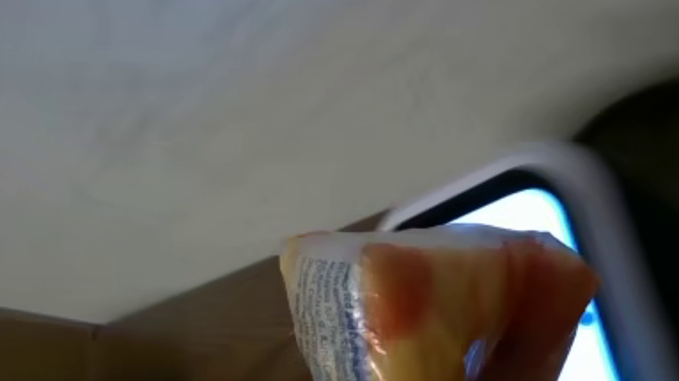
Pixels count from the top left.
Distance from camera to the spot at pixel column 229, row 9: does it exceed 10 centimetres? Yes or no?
Yes.
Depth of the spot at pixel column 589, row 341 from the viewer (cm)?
Approx. 13.1 centimetres.
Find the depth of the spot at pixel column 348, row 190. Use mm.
Approx. 317 millimetres.
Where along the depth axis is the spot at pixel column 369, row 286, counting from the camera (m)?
Approx. 0.074 metres.
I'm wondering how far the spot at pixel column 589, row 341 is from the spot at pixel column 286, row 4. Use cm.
Approx. 14.1 centimetres.
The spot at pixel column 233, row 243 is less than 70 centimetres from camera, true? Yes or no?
Yes.
